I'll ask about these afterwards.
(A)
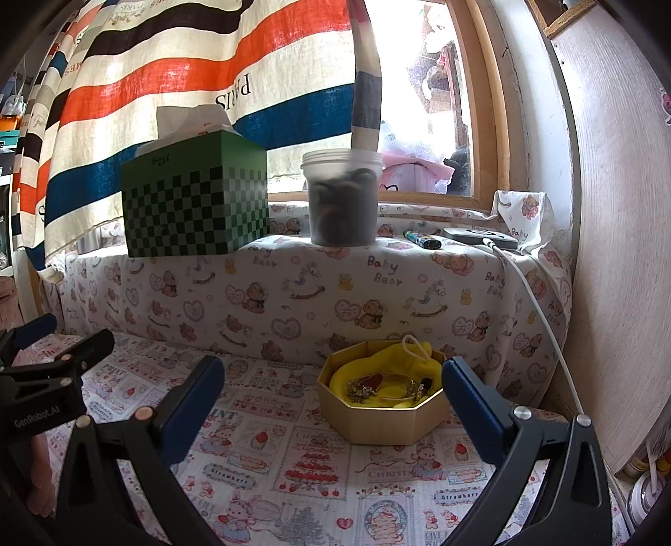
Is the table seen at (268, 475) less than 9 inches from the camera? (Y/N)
Y

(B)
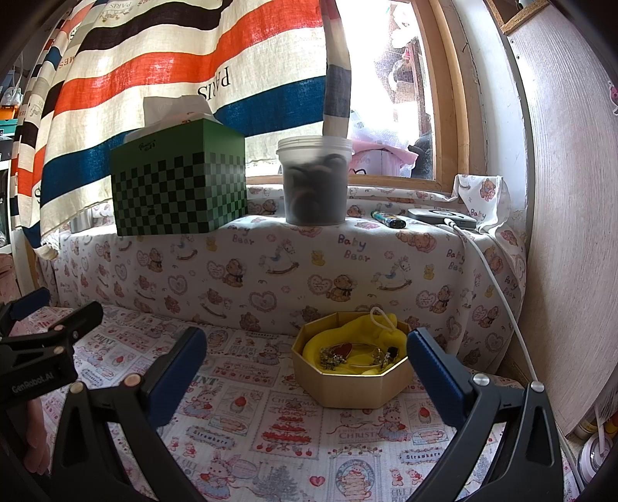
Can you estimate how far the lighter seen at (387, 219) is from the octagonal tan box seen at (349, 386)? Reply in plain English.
The octagonal tan box seen at (349, 386) and the lighter seen at (387, 219) sit about 7.6 inches from each other.

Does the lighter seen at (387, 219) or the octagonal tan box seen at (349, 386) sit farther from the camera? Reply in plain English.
Between the lighter seen at (387, 219) and the octagonal tan box seen at (349, 386), the one lying at greater depth is the lighter.

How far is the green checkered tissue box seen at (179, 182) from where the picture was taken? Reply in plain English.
From where the picture was taken, the green checkered tissue box seen at (179, 182) is about 9.2 inches away.

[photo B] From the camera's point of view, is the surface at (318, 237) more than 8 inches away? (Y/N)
Y

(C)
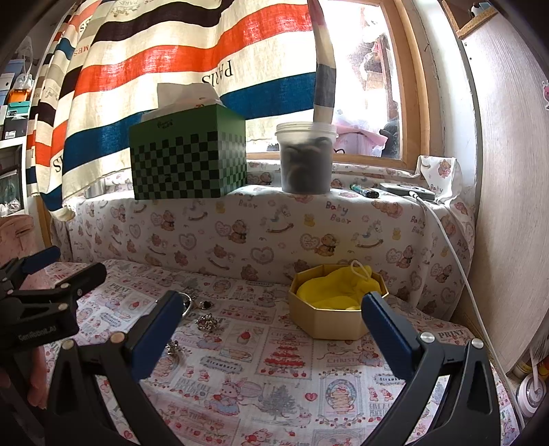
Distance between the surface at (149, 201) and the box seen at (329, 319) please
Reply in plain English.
Taking depth into account, the surface at (149, 201) and the box seen at (329, 319) are 13.5 inches apart.

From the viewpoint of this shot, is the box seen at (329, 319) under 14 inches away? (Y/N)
Y

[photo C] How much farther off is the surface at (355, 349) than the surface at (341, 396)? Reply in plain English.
How much farther the surface at (355, 349) is than the surface at (341, 396) from the camera: 2.0 inches.

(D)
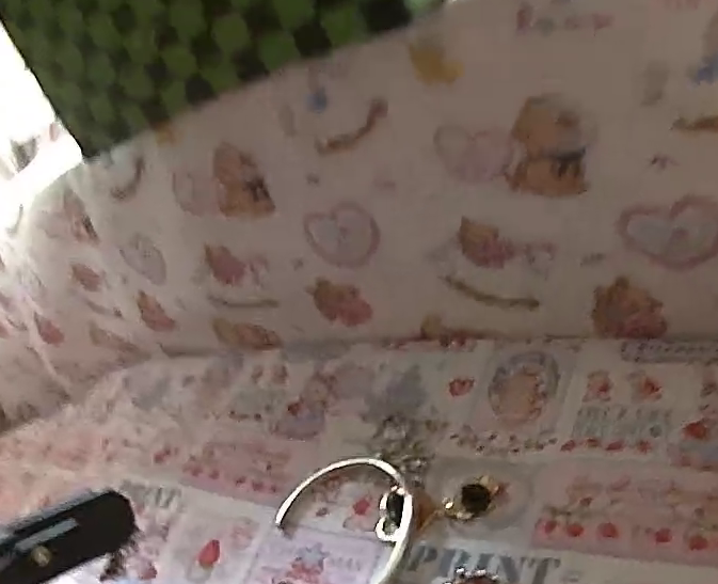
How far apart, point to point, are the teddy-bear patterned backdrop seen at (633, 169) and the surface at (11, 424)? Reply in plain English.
The 3D distance between the teddy-bear patterned backdrop seen at (633, 169) and the surface at (11, 424) comes to 23.2 inches.

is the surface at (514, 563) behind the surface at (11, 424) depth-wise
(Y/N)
N

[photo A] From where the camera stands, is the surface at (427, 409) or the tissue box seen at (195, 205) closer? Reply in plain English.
Of the surface at (427, 409) and the tissue box seen at (195, 205), the lower depth value goes to the surface at (427, 409).

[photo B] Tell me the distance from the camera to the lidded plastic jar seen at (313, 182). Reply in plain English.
From the lens, the lidded plastic jar seen at (313, 182) is about 10.3 inches away.

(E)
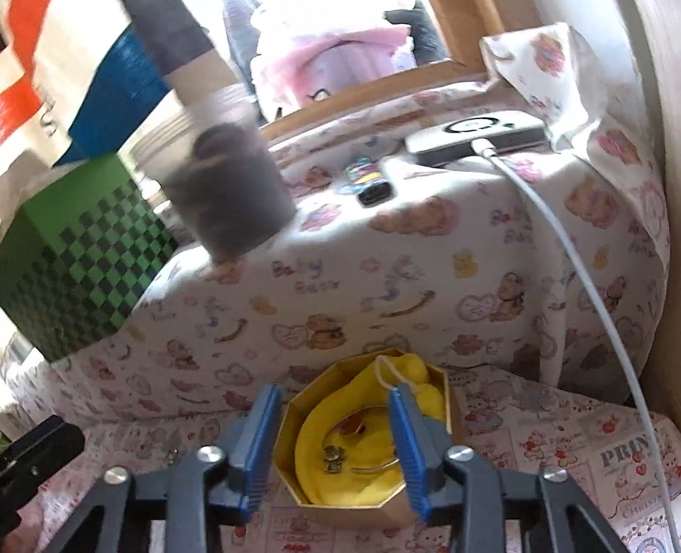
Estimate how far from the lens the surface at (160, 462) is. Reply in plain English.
The surface at (160, 462) has a depth from the camera of 10.6 inches.

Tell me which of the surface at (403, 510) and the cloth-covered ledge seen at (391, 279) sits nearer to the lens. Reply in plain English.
The nearer to the camera, of the surface at (403, 510) and the cloth-covered ledge seen at (391, 279), is the surface at (403, 510).

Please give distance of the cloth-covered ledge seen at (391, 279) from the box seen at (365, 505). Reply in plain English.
distance from the cloth-covered ledge seen at (391, 279) to the box seen at (365, 505) is roughly 5.1 inches

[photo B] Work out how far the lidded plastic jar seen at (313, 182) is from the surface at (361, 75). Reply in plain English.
Taking depth into account, the lidded plastic jar seen at (313, 182) and the surface at (361, 75) are 13.0 inches apart.

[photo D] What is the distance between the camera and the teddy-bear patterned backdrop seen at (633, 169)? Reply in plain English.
The depth of the teddy-bear patterned backdrop seen at (633, 169) is 7.7 inches.

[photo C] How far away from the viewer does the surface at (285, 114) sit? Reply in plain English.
The camera is separated from the surface at (285, 114) by 12.4 inches.

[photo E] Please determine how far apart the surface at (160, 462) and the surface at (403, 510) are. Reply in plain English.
From the surface at (160, 462) to the surface at (403, 510) it is 10.7 inches.

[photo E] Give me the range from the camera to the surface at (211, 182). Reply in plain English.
The depth of the surface at (211, 182) is 7.6 inches.

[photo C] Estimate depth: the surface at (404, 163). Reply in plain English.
The distance from the camera to the surface at (404, 163) is 15.0 inches.

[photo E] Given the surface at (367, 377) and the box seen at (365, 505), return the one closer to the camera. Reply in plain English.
In the depth comparison of the surface at (367, 377) and the box seen at (365, 505), the closer one is the box seen at (365, 505).

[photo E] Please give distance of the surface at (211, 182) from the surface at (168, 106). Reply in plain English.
The estimated distance from the surface at (168, 106) to the surface at (211, 182) is 3.6 inches.

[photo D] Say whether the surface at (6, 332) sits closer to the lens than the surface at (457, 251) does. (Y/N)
N

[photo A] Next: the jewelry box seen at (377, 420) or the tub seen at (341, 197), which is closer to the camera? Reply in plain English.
In the depth comparison of the jewelry box seen at (377, 420) and the tub seen at (341, 197), the closer one is the jewelry box.

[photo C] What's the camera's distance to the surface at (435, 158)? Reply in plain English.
The distance from the camera to the surface at (435, 158) is 11.2 inches.

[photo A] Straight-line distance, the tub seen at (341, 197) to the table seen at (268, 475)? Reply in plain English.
distance from the tub seen at (341, 197) to the table seen at (268, 475) is roughly 10.6 inches

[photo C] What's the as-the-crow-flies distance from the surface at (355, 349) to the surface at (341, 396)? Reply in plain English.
The distance of the surface at (355, 349) from the surface at (341, 396) is about 2.4 inches.

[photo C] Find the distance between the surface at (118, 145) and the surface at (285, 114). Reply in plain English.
The estimated distance from the surface at (285, 114) to the surface at (118, 145) is 12.9 inches.

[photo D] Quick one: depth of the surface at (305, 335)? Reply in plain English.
As far as I can tell, the surface at (305, 335) is 13.0 inches from the camera.

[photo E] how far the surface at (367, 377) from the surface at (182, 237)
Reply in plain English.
The segment joining the surface at (367, 377) and the surface at (182, 237) has a length of 9.3 inches.

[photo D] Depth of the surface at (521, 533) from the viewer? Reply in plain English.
From the lens, the surface at (521, 533) is about 7.6 inches away.

